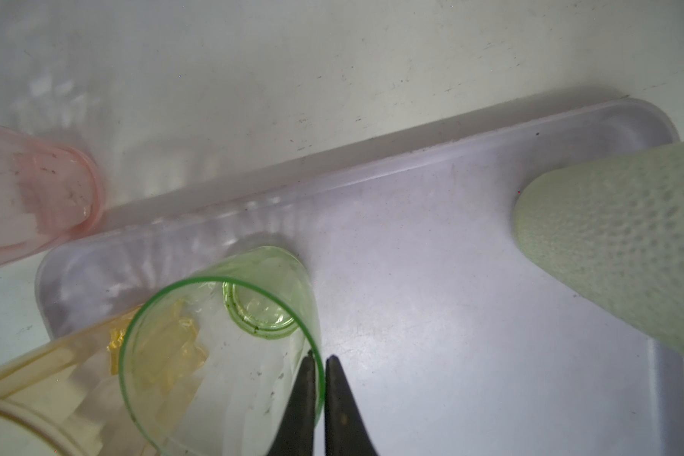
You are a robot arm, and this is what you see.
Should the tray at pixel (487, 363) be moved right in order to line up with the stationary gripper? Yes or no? No.
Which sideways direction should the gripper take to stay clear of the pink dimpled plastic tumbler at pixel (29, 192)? Right.
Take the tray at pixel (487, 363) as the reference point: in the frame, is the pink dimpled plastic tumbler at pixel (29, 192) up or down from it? Up.
